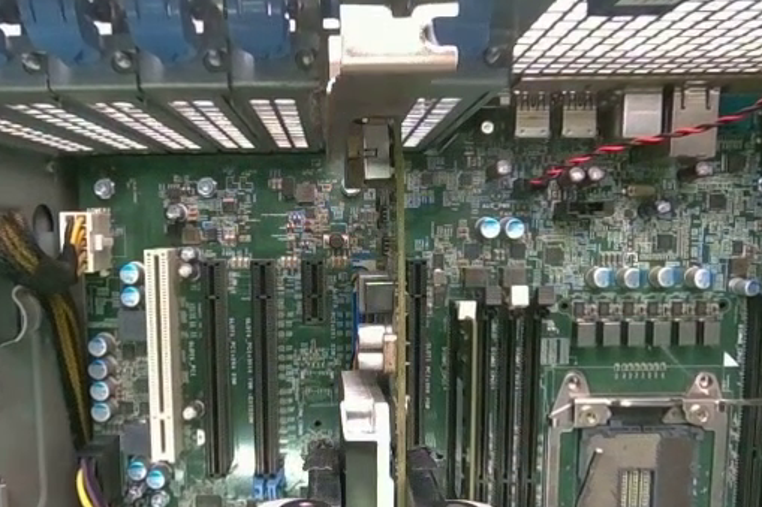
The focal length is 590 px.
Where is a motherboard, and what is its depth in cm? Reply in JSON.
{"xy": [577, 302], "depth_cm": 24.2}
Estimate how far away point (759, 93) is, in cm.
21.6
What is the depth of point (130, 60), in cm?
12.8
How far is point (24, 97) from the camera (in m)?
0.14
